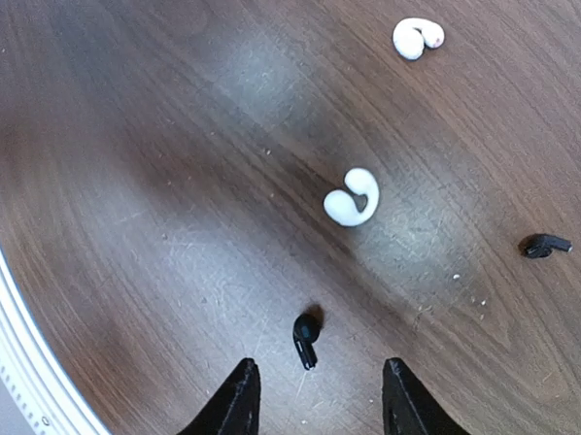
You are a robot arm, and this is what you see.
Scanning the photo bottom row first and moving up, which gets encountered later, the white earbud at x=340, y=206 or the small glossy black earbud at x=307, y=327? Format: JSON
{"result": "the white earbud"}
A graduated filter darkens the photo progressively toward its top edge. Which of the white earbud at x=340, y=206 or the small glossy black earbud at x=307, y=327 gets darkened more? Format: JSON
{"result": "the white earbud"}
